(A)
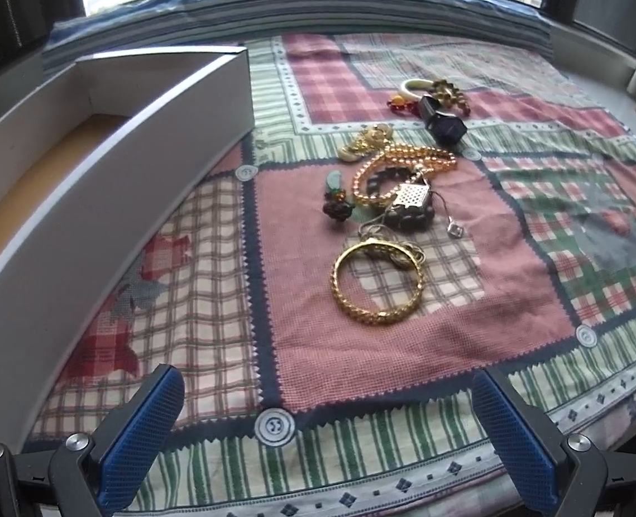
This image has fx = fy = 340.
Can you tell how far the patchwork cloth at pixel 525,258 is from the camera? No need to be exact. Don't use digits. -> twenty-six centimetres
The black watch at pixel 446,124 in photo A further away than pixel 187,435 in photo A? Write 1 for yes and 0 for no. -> 1
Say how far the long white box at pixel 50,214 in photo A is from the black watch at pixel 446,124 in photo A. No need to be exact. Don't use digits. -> thirty-eight centimetres
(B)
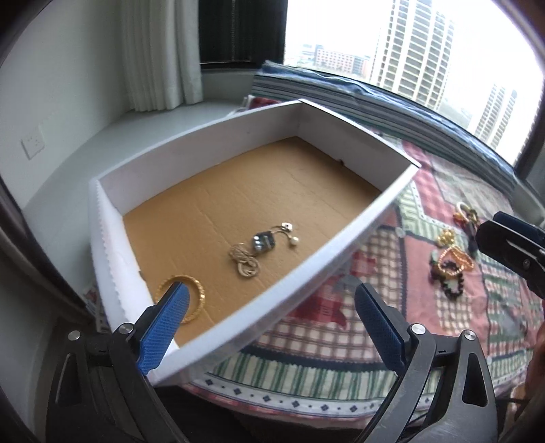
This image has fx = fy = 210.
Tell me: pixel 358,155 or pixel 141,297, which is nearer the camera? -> pixel 141,297
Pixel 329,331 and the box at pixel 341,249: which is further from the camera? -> pixel 329,331
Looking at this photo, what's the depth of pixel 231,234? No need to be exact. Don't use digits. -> thirty-one centimetres
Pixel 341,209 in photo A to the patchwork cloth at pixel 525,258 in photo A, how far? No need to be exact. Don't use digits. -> seventeen centimetres
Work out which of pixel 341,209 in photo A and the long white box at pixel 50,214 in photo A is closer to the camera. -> the long white box at pixel 50,214 in photo A
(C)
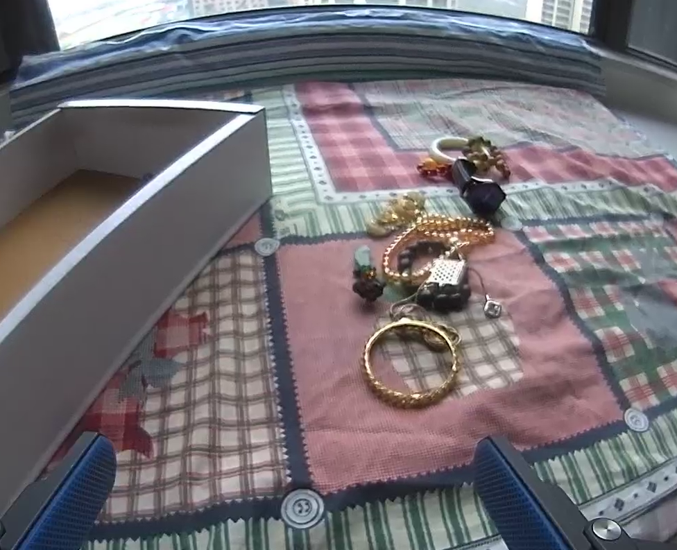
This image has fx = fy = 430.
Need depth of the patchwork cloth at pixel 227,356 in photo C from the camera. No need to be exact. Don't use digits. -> twenty-nine centimetres
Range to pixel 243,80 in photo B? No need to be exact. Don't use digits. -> sixty-four centimetres
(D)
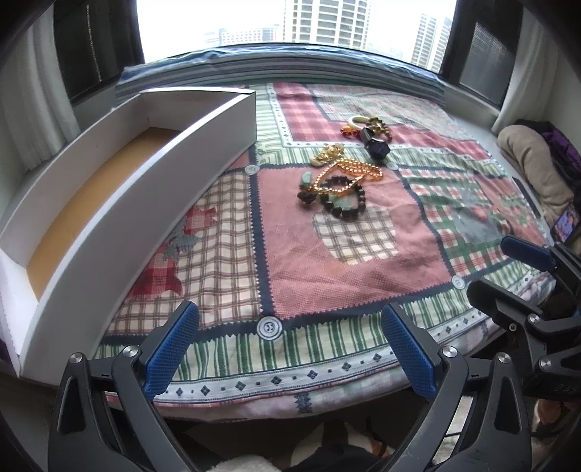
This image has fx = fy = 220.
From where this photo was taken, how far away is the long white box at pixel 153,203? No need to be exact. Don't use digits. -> twenty-one centimetres
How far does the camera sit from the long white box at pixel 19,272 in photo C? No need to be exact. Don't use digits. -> thirty-six centimetres
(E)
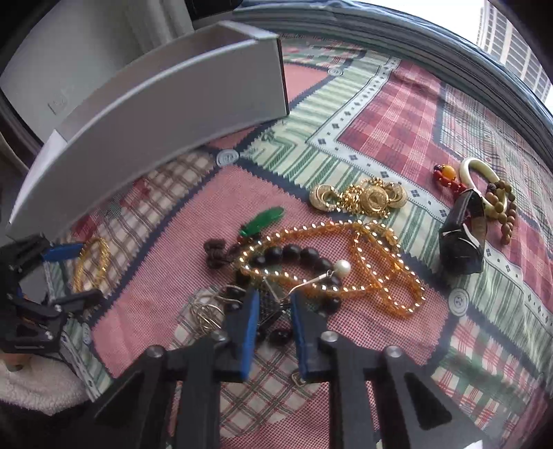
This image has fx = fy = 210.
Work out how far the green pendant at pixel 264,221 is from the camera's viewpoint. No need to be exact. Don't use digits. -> sixteen centimetres
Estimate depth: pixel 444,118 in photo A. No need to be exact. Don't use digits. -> thirty-four centimetres
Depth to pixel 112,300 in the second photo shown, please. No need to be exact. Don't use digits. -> fourteen centimetres
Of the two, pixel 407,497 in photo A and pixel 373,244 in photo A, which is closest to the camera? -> pixel 407,497 in photo A
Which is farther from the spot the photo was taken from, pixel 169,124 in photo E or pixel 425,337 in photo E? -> pixel 169,124 in photo E
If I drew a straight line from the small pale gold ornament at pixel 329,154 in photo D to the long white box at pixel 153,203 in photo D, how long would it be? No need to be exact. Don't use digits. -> twenty-nine centimetres
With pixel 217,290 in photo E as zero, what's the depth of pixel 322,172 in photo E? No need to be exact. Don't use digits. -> three centimetres
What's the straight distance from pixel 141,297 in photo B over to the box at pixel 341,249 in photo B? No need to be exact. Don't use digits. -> twenty-three centimetres
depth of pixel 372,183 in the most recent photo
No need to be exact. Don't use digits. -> seventeen centimetres
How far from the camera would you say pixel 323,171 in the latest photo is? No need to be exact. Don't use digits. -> eighteen centimetres
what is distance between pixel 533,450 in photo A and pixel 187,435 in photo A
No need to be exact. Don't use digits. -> eighteen centimetres
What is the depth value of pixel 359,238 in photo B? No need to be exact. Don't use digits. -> twenty-four centimetres
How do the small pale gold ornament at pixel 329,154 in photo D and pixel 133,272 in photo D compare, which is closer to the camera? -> pixel 133,272 in photo D
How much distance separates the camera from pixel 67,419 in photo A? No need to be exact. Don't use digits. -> eighteen centimetres
